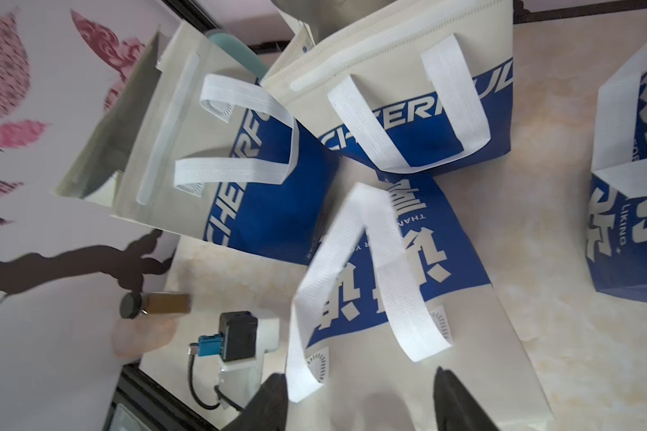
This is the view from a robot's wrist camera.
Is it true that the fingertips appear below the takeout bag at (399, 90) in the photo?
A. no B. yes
B.
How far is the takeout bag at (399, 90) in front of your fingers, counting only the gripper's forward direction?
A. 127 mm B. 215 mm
B.
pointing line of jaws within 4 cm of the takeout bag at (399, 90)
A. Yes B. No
B.
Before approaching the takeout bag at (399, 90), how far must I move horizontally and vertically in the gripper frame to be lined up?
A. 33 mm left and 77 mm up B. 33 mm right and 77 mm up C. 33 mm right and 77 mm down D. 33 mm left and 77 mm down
B.
